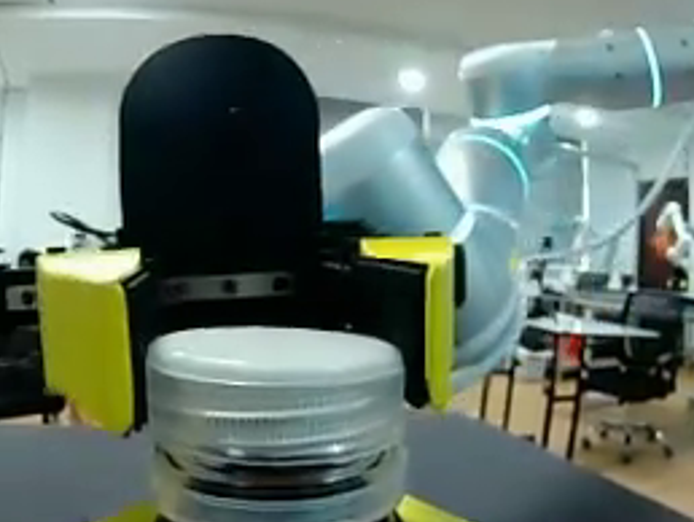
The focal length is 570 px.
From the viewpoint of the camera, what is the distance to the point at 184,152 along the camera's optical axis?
0.669 ft

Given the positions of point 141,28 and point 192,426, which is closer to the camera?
point 192,426

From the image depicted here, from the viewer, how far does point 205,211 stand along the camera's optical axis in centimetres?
20.6

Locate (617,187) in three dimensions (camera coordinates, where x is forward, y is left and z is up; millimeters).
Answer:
(5119, -2663, 723)

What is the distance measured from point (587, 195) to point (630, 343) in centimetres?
253.6

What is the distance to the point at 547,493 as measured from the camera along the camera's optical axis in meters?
0.478

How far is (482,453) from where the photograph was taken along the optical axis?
23.54 inches

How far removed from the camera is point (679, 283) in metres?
4.048

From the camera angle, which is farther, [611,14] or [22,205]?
[22,205]

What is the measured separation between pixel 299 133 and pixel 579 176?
5.374 meters

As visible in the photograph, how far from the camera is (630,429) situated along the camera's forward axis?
286.6cm

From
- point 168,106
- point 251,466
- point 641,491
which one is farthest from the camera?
point 641,491

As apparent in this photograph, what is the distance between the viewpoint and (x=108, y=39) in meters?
2.802

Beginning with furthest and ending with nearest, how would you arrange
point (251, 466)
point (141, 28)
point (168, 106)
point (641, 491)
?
point (141, 28) > point (641, 491) > point (168, 106) > point (251, 466)

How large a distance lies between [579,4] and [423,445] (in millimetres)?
2856

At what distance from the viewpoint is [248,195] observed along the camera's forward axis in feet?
0.696

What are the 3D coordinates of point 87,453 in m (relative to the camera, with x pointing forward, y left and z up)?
(0.491, 0.248, -0.188)

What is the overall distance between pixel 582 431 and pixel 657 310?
0.836 meters

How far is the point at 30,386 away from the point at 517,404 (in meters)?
2.902

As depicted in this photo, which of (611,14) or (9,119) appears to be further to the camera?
(9,119)

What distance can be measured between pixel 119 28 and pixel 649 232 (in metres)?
5.032

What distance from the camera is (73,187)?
11.069ft

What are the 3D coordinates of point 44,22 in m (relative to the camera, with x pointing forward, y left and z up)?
(2.470, 1.523, 1.262)
